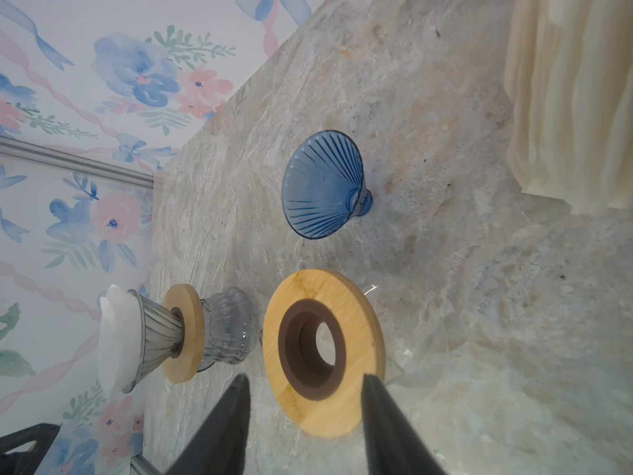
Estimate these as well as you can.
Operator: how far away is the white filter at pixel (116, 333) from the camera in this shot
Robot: Roughly 27 centimetres.
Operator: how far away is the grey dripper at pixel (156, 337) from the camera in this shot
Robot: Roughly 30 centimetres.
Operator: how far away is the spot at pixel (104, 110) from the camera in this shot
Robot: Roughly 55 centimetres.
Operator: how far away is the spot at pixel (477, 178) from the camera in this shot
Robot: Roughly 24 centimetres.
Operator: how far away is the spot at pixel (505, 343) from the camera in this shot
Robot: Roughly 21 centimetres.
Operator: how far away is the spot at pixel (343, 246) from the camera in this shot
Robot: Roughly 32 centimetres.
